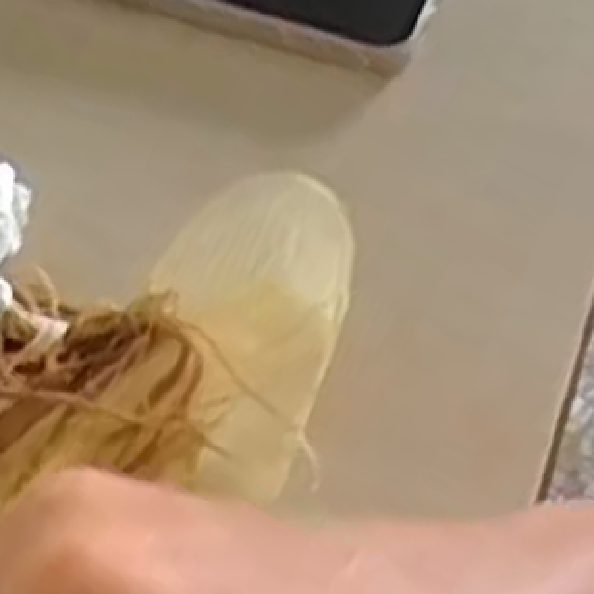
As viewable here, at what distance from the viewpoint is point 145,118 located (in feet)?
1.412

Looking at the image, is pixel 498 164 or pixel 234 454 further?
pixel 498 164

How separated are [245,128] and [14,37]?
0.251 ft

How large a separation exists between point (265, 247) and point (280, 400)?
0.137ft

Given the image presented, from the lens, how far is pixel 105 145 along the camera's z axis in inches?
16.65

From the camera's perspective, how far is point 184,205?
1.350 ft

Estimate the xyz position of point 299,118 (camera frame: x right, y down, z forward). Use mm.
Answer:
(1, -52, 431)

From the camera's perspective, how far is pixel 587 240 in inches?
16.64

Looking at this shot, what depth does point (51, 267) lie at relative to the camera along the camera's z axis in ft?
1.287

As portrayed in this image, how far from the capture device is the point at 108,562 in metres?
0.182

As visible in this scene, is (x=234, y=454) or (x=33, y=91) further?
(x=33, y=91)

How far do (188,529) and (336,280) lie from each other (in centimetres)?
17.5

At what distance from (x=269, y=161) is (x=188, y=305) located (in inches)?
2.69

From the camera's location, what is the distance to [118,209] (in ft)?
1.343

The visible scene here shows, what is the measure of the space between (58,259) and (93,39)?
8.4 cm

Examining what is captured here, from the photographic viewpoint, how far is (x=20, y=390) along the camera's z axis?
352 millimetres

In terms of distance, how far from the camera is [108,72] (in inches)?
17.27

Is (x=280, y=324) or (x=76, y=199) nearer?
(x=280, y=324)

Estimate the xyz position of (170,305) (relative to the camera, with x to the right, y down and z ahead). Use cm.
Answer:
(-3.2, 0.2, 37.2)

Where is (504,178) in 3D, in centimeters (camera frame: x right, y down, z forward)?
(5.9, -3.4, 42.7)

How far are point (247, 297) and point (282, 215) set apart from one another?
0.075 feet
